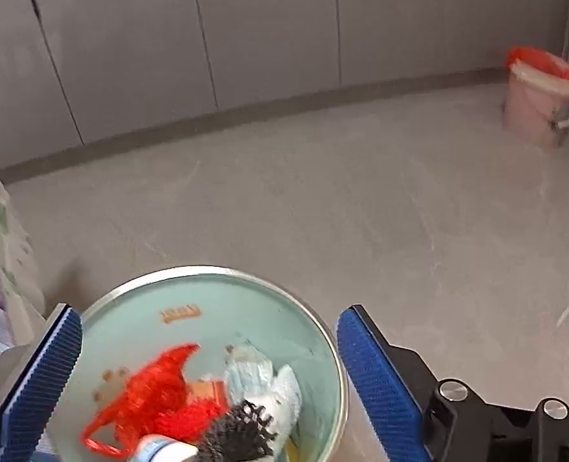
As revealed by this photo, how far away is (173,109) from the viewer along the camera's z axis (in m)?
1.11

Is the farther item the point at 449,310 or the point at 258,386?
the point at 449,310

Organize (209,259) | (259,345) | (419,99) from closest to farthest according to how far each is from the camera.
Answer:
1. (259,345)
2. (209,259)
3. (419,99)

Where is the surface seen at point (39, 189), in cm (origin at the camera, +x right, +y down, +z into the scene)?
(-75.3, -12.5, 106.8)

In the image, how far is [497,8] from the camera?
1174 millimetres

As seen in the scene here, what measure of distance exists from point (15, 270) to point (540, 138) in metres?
1.38

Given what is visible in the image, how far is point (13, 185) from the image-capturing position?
3.567 ft

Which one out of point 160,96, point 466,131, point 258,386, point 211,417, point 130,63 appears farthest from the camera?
point 466,131

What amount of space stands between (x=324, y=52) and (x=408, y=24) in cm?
31.7

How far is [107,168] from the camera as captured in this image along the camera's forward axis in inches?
43.93

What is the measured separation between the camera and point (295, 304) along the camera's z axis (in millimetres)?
296

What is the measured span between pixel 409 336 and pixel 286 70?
0.83m

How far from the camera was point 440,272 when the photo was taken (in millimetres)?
801

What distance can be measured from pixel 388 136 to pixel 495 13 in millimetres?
719

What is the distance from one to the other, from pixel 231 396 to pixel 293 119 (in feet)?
3.36

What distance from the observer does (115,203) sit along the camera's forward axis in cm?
100.4

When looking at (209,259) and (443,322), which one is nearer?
(443,322)

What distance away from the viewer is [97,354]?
0.30m

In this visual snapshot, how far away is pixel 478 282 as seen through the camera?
77.4cm

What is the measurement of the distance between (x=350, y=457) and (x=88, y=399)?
1.361 ft

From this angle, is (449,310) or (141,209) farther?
(141,209)

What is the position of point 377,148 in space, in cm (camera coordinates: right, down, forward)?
(27.2, -23.2, 111.6)

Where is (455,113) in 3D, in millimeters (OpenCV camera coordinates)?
(601, -384, 1241)
